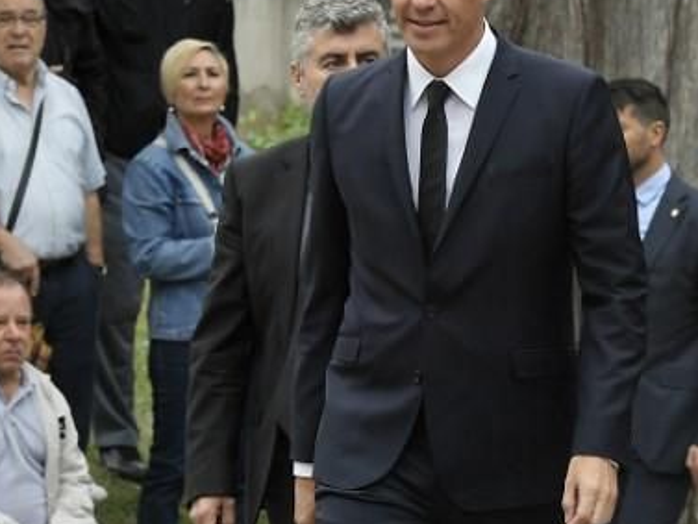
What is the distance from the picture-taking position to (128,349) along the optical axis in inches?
729

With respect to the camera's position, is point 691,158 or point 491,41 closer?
point 491,41

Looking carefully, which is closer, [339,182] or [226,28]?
[339,182]

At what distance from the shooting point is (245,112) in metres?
30.7

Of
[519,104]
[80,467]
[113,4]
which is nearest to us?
[519,104]

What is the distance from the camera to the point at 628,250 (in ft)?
32.7

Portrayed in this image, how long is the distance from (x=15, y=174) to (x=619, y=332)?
6048 mm

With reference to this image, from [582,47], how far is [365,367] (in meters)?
6.10

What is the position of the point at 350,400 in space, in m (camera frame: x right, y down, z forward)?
(0.00, 0.30, 10.12)

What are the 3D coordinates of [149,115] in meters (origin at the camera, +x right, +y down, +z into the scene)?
(-0.78, -0.57, 17.92)

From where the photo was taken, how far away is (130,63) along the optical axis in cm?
1801

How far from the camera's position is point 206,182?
1580 centimetres

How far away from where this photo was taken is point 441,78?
1008 cm

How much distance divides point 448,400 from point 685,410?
4.27 m

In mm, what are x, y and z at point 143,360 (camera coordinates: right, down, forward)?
(-998, 477, 22417)

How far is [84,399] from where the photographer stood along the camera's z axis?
1649cm

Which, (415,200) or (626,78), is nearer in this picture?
(415,200)

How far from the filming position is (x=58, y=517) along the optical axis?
14.1 meters

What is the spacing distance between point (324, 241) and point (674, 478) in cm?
421

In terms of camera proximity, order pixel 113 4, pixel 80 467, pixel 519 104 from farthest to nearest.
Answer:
pixel 113 4 > pixel 80 467 > pixel 519 104

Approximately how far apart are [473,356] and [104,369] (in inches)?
336

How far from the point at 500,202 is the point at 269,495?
1.64 metres

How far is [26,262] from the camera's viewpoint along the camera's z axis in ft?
50.7
